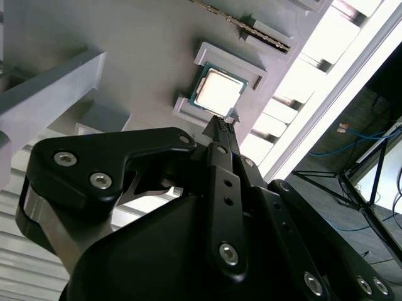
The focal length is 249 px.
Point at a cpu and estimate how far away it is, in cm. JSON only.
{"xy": [219, 92], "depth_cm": 20.2}
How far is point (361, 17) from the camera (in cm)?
19.0
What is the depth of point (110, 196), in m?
0.07
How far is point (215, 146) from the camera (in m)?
0.12
